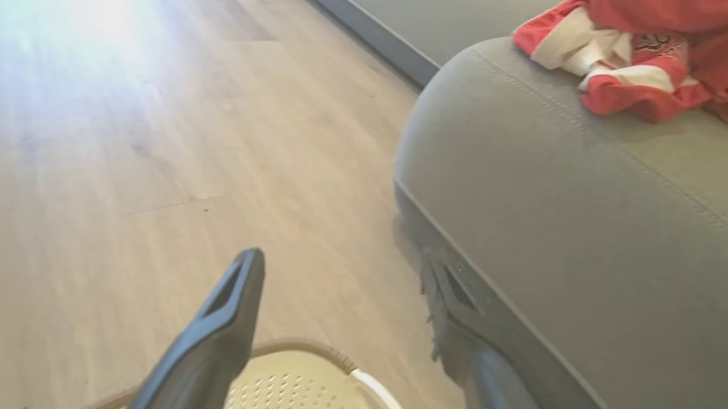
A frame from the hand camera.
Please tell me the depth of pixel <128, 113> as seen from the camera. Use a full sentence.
Relative to the camera, pixel <128, 113> sits at a depth of 772 millimeters.
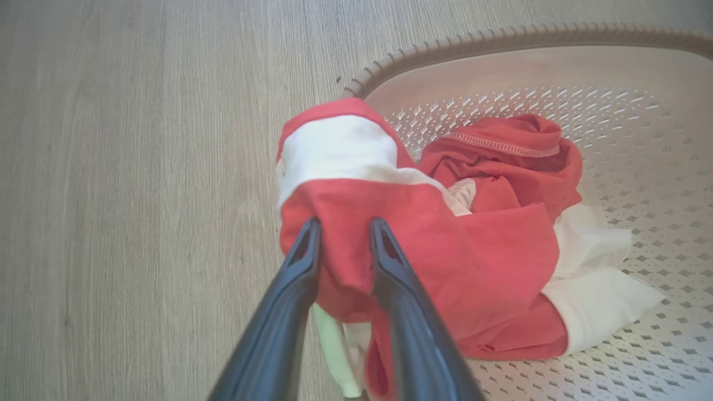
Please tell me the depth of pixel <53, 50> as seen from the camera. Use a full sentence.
Relative to the camera, pixel <53, 50> sits at a depth of 365 millimeters.
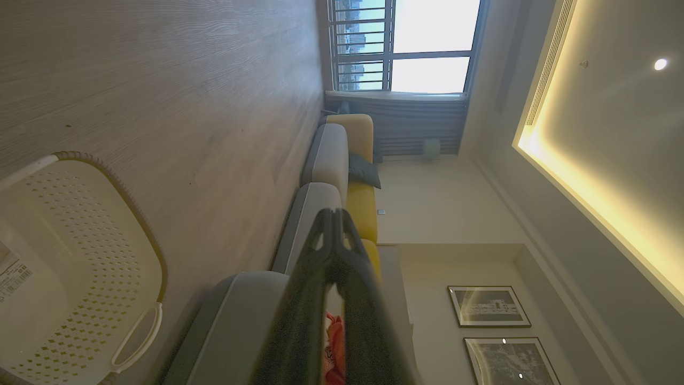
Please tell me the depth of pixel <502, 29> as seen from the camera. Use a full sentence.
Relative to the camera, pixel <502, 29> sits at a depth of 3653 millimeters.
